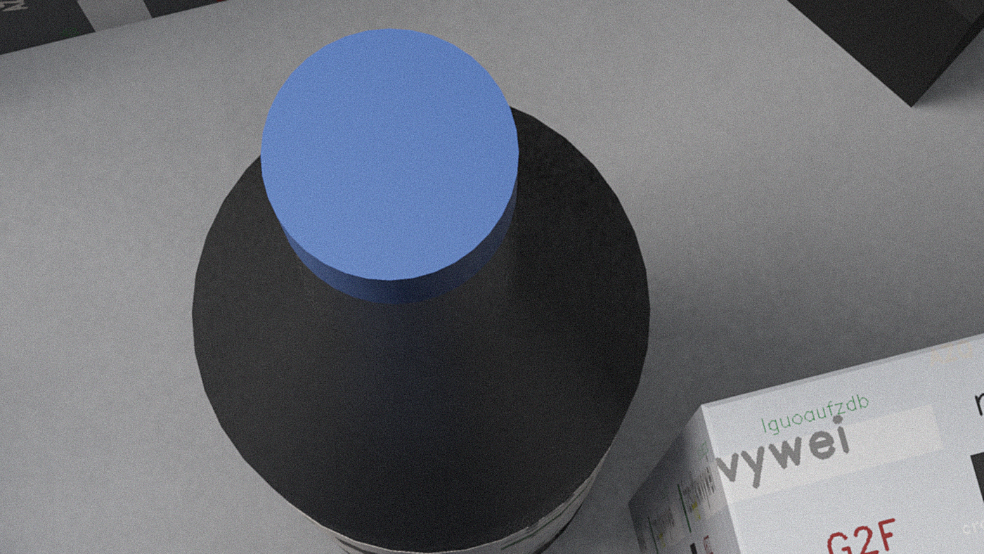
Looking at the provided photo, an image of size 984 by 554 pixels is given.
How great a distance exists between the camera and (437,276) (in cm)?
26.8

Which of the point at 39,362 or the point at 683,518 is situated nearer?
the point at 683,518

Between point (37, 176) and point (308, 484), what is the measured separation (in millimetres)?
232

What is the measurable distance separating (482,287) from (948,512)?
0.10 m

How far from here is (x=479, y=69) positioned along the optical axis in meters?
0.27

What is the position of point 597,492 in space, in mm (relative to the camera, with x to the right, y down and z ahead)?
(26, 53, 560)

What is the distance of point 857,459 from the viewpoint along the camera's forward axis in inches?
14.09

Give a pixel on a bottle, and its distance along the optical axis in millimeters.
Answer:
(419, 306), 288 millimeters

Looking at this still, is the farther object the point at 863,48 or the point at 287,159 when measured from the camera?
the point at 863,48

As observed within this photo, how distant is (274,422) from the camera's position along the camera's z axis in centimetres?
35.9

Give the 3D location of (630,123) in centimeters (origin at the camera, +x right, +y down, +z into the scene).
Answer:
(3.5, -3.9, 57.6)

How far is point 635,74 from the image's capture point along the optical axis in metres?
0.58

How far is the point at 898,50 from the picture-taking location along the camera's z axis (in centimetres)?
55.1

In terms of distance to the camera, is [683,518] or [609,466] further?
[609,466]

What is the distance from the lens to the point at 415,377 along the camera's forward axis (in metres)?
0.33

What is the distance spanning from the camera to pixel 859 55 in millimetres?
575

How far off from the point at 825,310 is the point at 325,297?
11.32 inches
